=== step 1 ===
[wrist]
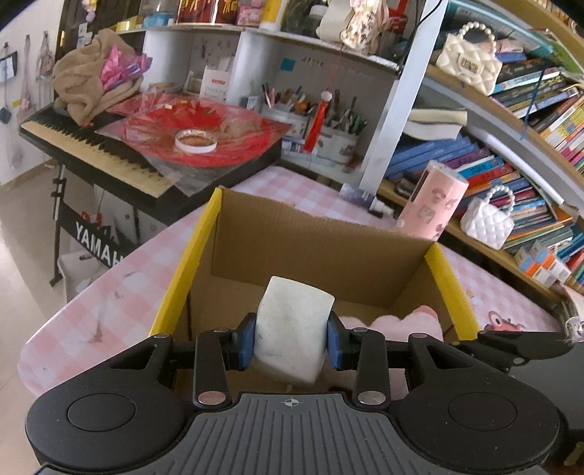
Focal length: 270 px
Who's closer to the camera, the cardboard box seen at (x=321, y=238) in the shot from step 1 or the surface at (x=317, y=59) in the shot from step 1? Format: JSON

{"answer": "cardboard box seen at (x=321, y=238) in the shot from step 1"}

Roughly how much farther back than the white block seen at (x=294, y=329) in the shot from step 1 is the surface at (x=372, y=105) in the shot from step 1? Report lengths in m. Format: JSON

{"answer_m": 0.551}

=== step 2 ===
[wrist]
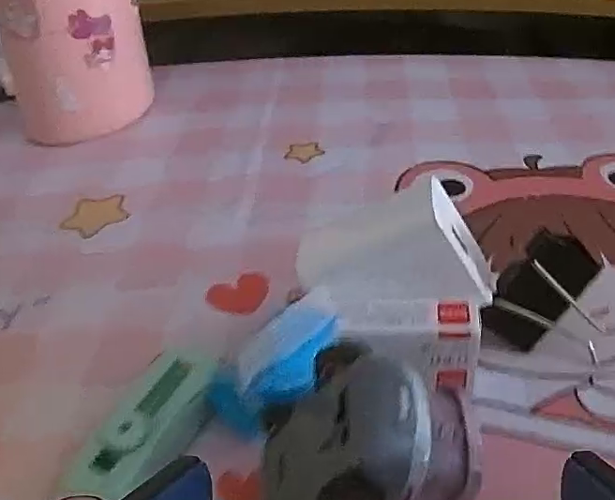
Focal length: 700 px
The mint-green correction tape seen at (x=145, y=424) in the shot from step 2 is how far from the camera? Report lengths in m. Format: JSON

{"answer_m": 0.207}

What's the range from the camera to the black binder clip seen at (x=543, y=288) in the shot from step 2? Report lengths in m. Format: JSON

{"answer_m": 0.224}

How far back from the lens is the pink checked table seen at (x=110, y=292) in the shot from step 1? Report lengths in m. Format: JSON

{"answer_m": 0.250}

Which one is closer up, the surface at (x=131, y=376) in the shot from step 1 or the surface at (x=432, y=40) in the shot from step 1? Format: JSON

{"answer": "surface at (x=131, y=376) in the shot from step 1"}

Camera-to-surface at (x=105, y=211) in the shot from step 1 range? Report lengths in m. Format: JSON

{"answer_m": 1.050}

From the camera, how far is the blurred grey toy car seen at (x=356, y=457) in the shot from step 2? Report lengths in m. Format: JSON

{"answer_m": 0.147}

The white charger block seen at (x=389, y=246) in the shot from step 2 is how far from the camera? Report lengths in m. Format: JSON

{"answer_m": 0.213}

